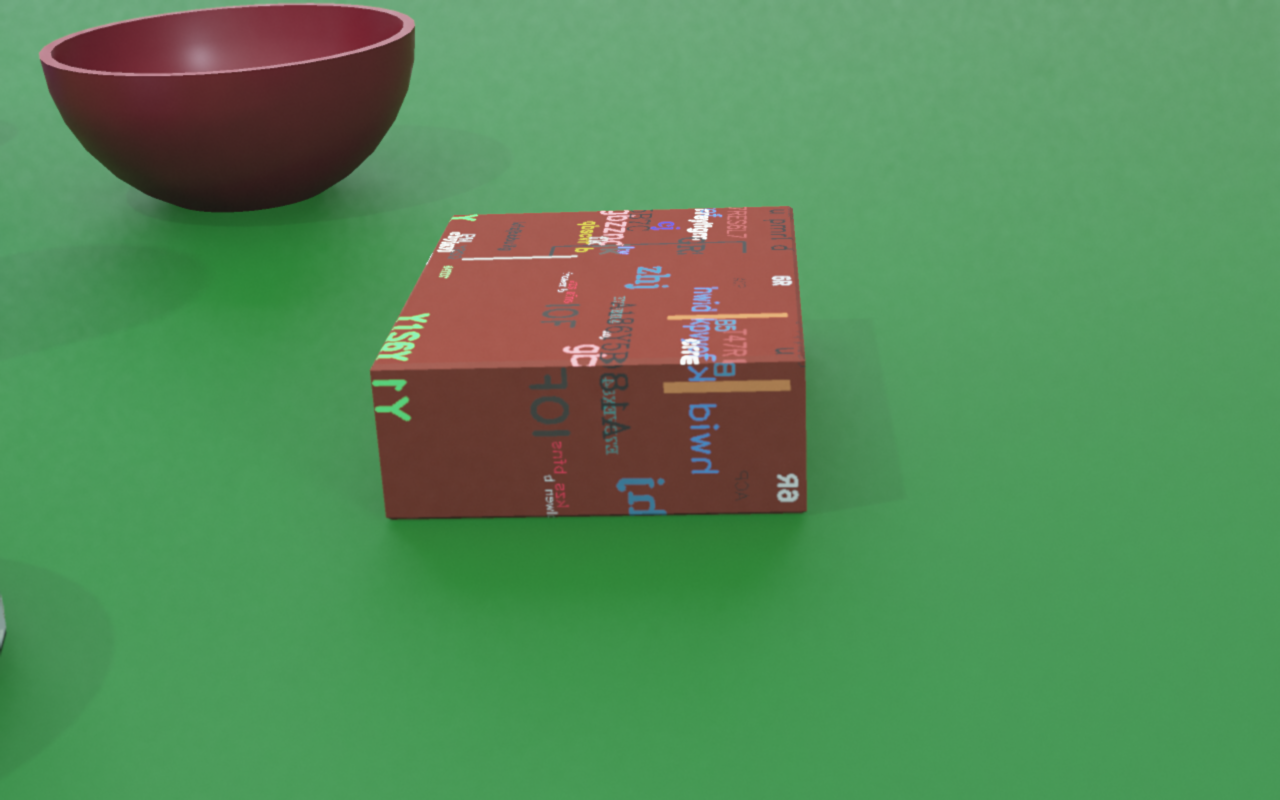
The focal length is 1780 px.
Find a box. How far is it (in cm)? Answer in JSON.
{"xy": [598, 368], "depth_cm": 28.9}
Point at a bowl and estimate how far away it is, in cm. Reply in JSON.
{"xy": [238, 112], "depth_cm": 44.7}
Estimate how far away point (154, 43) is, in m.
0.52
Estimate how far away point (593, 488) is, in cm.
29.7
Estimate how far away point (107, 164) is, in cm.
47.2
